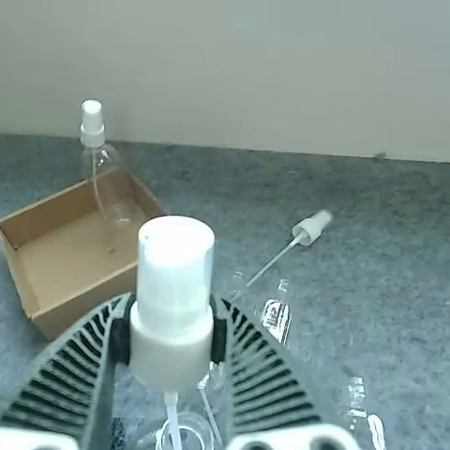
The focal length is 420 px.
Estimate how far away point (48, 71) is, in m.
0.561
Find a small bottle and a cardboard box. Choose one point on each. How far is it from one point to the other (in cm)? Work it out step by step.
Small bottle: at (104, 171), depth ≈ 42.6 cm
Cardboard box: at (70, 262), depth ≈ 44.6 cm
Gap in the image plane ≈ 10.1 cm
Depth gap = 44.6 - 42.6 = 2.0 cm
Straight-line distance = sqrt(gap in the image plane^2 + depth gap^2) = sqrt(10.1^2 + 2.0^2) = 10.3 cm
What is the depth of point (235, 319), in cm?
11.8
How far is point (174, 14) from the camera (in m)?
0.447
